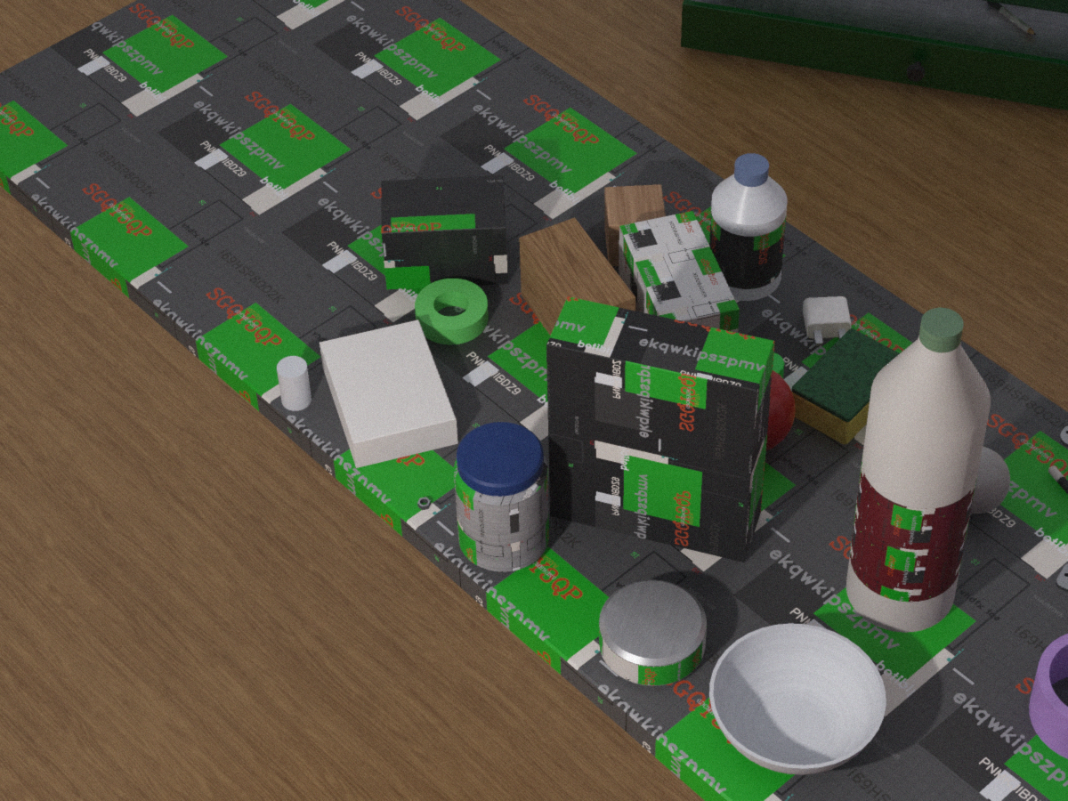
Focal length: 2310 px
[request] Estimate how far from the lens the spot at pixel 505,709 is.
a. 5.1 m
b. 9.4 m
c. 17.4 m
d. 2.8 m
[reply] d
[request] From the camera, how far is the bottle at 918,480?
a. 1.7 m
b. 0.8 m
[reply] a
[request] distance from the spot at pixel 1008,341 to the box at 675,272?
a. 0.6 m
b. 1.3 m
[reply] b
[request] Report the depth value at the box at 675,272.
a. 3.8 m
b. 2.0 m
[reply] b
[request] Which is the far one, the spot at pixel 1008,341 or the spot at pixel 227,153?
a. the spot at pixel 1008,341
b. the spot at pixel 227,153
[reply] a
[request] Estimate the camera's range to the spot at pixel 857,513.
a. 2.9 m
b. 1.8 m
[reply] b
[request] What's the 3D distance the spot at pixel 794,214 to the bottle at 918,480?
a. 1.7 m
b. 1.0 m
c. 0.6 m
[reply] a
